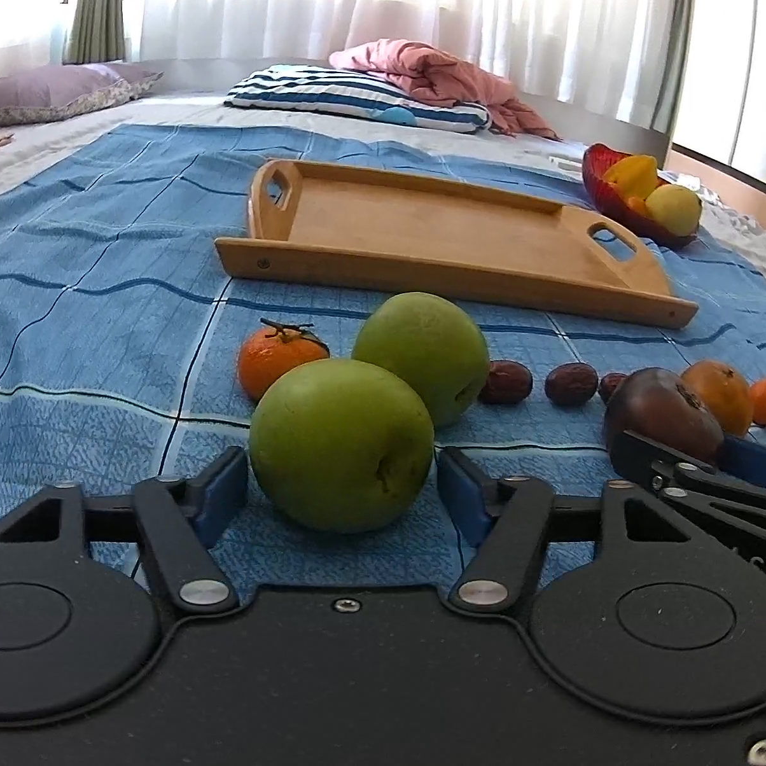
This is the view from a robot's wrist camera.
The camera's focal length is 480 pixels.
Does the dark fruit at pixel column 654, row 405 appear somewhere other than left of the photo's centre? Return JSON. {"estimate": "yes"}
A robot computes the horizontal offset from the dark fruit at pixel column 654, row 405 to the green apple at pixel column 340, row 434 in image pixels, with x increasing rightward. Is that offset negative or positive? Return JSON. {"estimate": "negative"}
